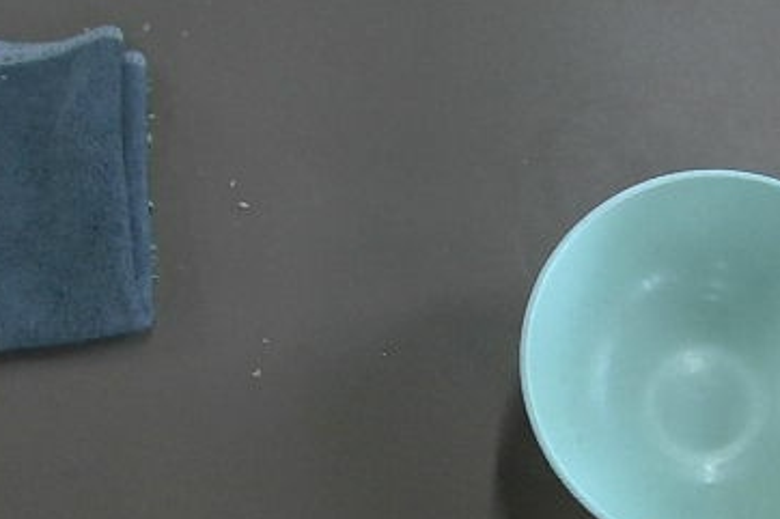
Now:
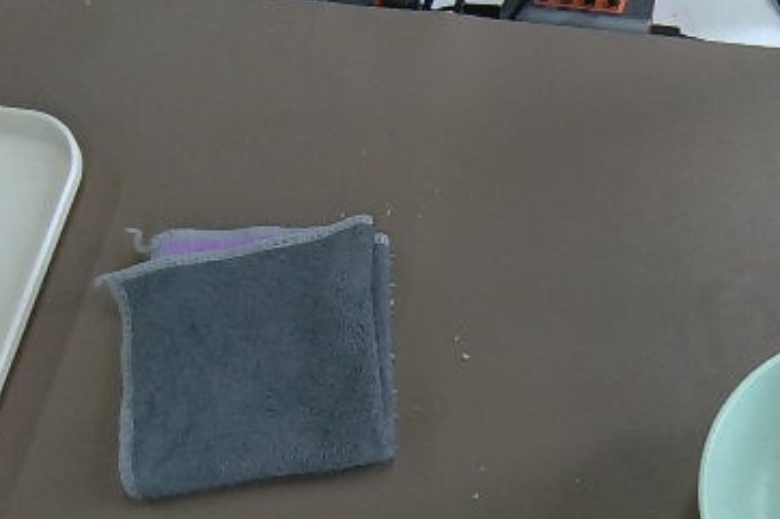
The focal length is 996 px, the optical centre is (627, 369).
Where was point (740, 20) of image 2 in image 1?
out of view
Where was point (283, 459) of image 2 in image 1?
[4, 330]
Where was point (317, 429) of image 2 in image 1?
[48, 292]
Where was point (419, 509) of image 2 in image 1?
[184, 390]
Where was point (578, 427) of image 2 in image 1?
[384, 290]
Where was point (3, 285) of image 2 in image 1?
out of view
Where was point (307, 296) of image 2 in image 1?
[34, 126]
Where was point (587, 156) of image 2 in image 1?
out of view
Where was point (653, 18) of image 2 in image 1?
out of view
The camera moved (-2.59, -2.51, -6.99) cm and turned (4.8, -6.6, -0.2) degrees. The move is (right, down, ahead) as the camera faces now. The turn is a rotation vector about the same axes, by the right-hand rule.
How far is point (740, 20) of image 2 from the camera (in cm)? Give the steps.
Match in image 1: out of view, so can't triangulate
Depth by eye ~ 64.7 cm
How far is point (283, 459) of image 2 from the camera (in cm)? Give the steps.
Match in image 1: (4, 330)
Lens distortion: small
Corrected for the turn = (4, 330) rotated by (-4.8, 6.6, 0.2) degrees = (153, 412)
Shift in x = 153 - 283 = -130 px
Pixels from centre = 153 - 627 = -474 px
Depth = (focal length * move right - pixels from centre * move ahead) / shift = (996 * (-2.59) - (-474) * (-6.99)) / (-130) = (-2579.64 - 3313.26) / (-130) = -5892.9 / (-130) = 45.3 cm
